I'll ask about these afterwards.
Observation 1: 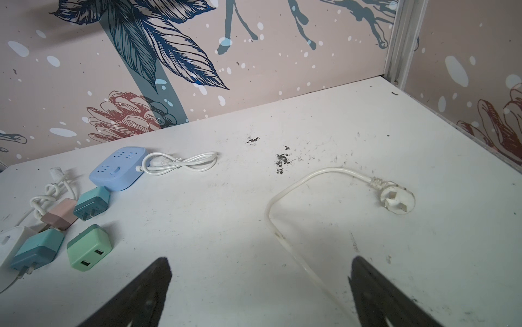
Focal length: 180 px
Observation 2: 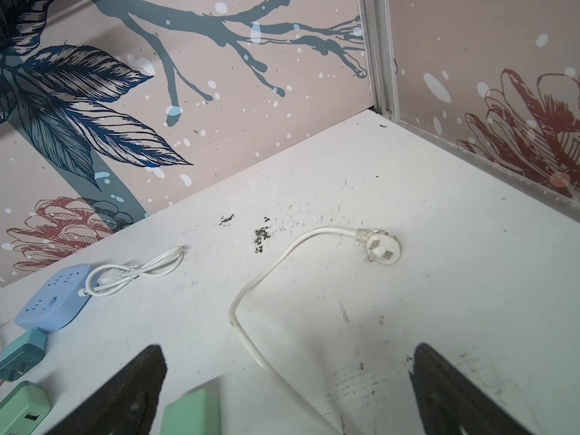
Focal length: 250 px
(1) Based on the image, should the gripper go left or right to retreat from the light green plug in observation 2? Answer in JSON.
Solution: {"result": "right"}
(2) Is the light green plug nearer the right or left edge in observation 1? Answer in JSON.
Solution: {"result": "left"}
